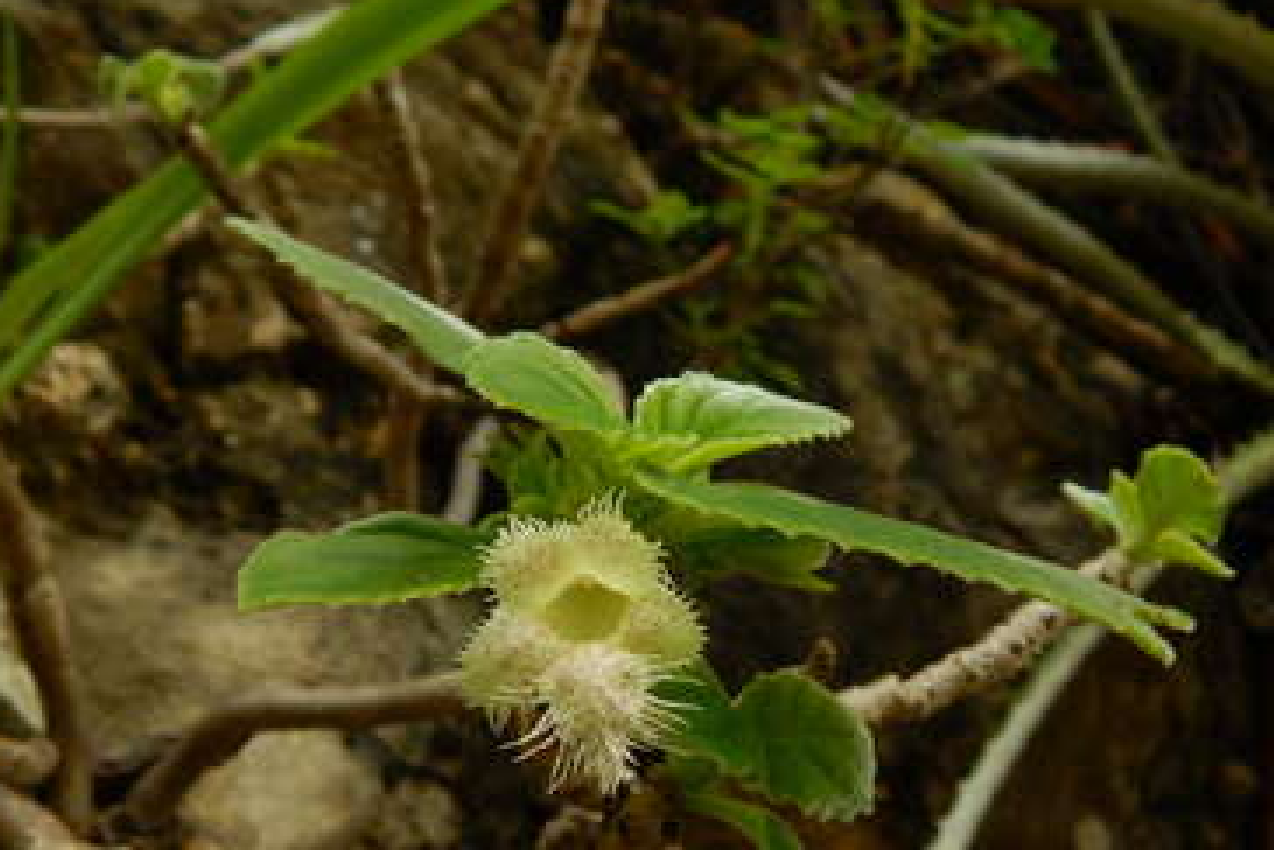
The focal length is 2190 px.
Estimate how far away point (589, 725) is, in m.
0.20
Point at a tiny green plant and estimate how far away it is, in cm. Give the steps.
Position in the image: (645, 564)
Edges: (274, 536), (1170, 655)
Size in the image = sqrt((1170 - 274)^2 + (655 - 536)^2) = 904 px
Actual size: about 9.0 cm
Depth = focal length * actual size / size in the image = 2190 * 9.0 / 904 = 21.8 cm
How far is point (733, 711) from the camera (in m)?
0.23
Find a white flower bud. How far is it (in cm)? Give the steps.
Position in the image: (579, 641)
Edges: (582, 512), (593, 785)
Size in the image = sqrt((593 - 582)^2 + (785 - 512)^2) = 273 px
Actual size: about 2.6 cm
Depth = focal length * actual size / size in the image = 2190 * 2.6 / 273 = 20.9 cm
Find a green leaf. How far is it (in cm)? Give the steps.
Position in the image: (925, 550)
Edges: (645, 473), (1184, 627)
Size in the image = sqrt((1184 - 645)^2 + (627 - 473)^2) = 561 px
Actual size: about 5.3 cm
Depth = focal length * actual size / size in the image = 2190 * 5.3 / 561 = 20.7 cm
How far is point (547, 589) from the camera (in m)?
0.21
